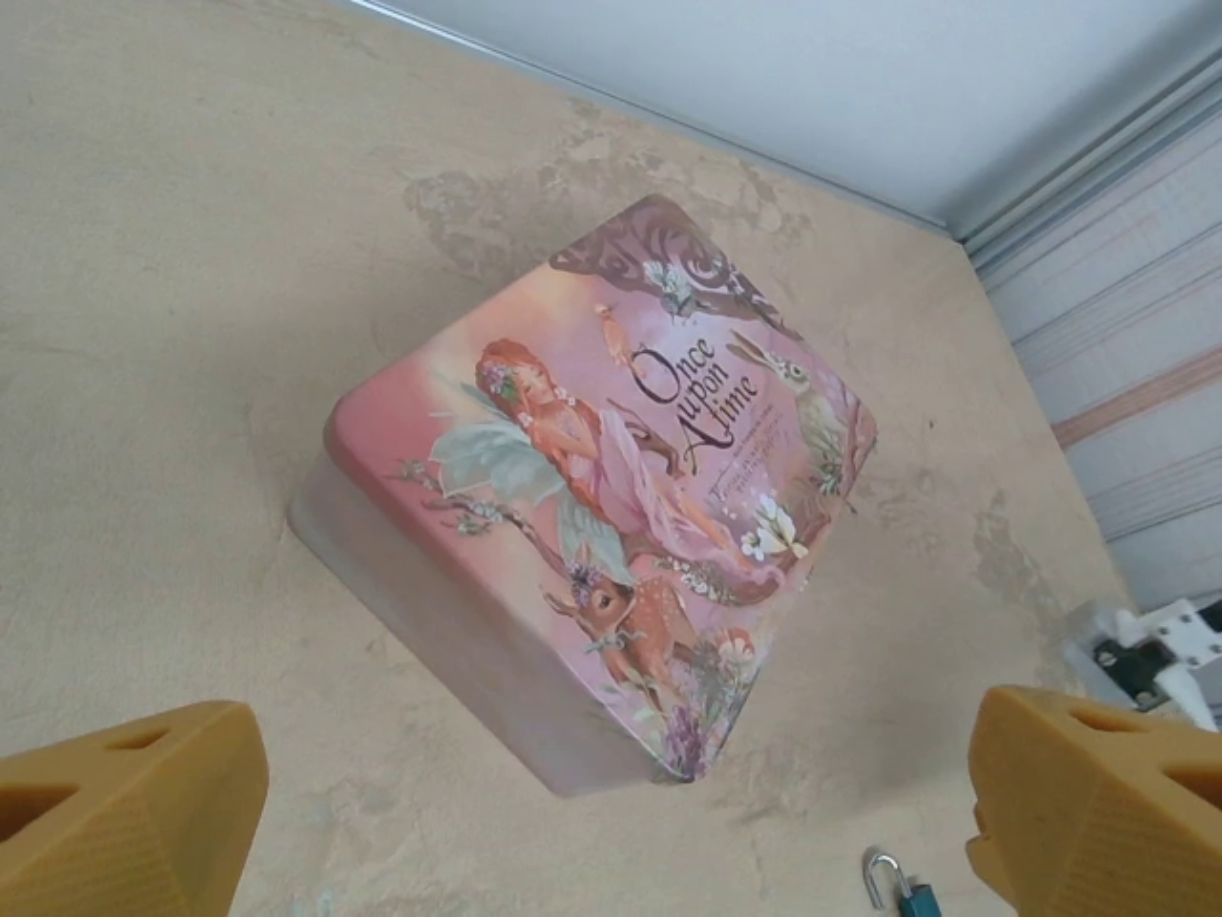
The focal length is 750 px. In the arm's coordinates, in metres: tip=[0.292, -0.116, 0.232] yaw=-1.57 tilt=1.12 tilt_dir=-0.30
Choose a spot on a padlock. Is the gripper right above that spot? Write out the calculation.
Padlock: at (898, 885)
Where the gripper would land: (266, 855)
Offset right in the picture ≈ 0.315 m
Offset up in the picture ≈ 0.001 m
Picture right, in the arm's axes = (cos(yaw), sin(yaw)) = (cos(-1.57), sin(-1.57)) = (0.001, -1.000)
Picture up, in the arm's axes = (-sin(yaw), cos(yaw)) = (1.000, 0.001)
Move = offset right · picture right + offset up · picture up = 0.315 · (0.001, -1.000) + 0.001 · (1.000, 0.001) = (0.001, -0.315) m
Target = tip + move = (0.292, -0.116) + (0.001, -0.315) = (0.293, -0.431) m
Distance to move = √(0.001² + (-0.315)²) = 0.315 m
Lined up (within 0.02 m)? 0.315 ≥ 0.02, so no
